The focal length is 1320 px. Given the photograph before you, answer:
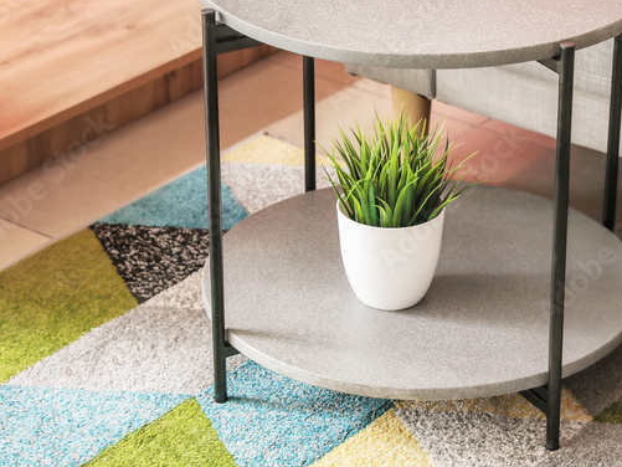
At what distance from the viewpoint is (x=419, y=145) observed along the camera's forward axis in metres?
1.42

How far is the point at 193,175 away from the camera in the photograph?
1999mm

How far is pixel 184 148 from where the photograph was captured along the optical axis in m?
2.10

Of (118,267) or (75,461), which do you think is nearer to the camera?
(75,461)

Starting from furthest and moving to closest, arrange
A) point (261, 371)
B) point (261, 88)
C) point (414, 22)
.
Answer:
point (261, 88), point (261, 371), point (414, 22)

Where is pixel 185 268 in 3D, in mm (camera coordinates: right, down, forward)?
(-168, 47, 1774)

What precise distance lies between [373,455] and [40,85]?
909 mm

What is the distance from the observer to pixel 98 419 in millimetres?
1484

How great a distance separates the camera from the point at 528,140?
6.80ft

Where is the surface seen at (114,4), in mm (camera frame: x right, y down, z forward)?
(-338, -395, 2279)

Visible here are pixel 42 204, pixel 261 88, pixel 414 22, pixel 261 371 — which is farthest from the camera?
pixel 261 88

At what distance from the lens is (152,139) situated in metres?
2.13

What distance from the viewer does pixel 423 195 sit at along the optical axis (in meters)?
1.44

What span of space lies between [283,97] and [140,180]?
0.36m

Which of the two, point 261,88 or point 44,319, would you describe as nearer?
point 44,319

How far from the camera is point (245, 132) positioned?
2143 millimetres

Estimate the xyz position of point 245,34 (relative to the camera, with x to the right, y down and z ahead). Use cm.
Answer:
(-6, -20, 130)

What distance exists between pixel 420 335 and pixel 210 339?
0.30 meters

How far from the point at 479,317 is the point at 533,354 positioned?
91 millimetres

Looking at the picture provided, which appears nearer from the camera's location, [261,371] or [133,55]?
[261,371]

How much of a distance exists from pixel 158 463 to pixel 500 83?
73cm

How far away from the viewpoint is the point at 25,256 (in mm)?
1805

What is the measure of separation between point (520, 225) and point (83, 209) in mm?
651
